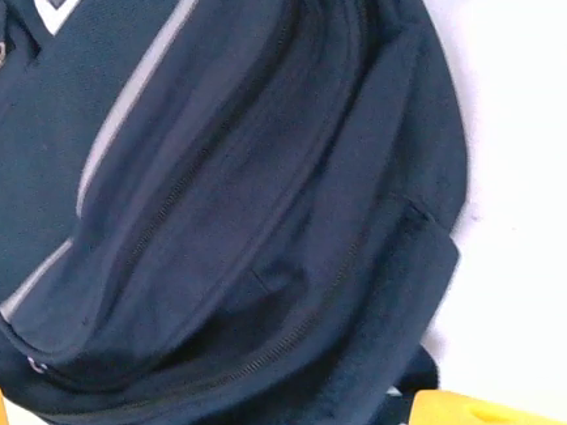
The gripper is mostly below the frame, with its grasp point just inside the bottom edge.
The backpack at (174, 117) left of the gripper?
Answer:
yes
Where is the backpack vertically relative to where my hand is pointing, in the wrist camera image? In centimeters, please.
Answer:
up 1.2
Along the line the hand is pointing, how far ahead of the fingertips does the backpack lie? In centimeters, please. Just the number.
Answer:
14.9
